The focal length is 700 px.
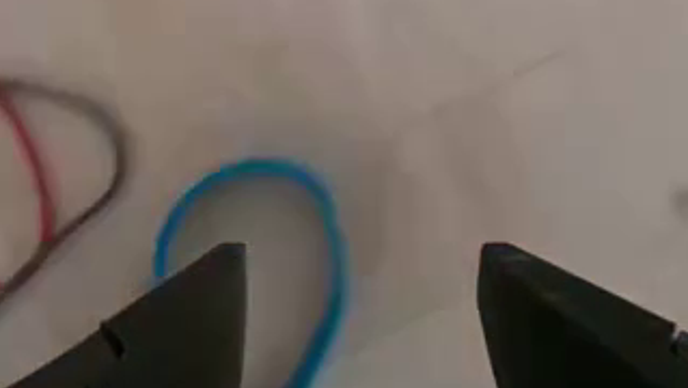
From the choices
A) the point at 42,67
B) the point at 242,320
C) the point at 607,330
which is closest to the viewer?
the point at 607,330

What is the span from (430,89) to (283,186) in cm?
4.2

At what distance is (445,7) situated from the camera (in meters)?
0.164

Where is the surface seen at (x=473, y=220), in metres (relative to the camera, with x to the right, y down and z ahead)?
(0.031, 0.006, 0.171)

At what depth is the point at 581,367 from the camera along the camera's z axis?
0.259 feet

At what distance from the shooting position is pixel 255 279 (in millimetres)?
168

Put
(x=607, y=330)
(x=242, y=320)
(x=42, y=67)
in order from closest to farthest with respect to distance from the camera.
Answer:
1. (x=607, y=330)
2. (x=242, y=320)
3. (x=42, y=67)

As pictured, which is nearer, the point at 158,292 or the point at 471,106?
the point at 158,292

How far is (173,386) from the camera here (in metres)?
0.067

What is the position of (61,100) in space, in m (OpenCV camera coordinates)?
(-0.066, -0.022, 0.158)

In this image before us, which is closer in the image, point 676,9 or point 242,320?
point 242,320

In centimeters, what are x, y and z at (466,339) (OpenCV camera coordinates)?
(2.9, 3.5, 17.5)

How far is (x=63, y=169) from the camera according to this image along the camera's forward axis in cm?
16.0

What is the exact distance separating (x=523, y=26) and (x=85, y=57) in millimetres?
103

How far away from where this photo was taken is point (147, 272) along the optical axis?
166 mm

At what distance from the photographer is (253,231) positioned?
0.167 metres

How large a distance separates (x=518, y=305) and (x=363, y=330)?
8.3 centimetres

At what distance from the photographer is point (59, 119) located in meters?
0.159

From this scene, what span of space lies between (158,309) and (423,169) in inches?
3.91

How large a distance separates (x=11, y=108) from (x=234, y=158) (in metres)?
0.053

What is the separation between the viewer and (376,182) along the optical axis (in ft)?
0.551

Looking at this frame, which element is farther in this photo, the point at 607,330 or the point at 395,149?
the point at 395,149
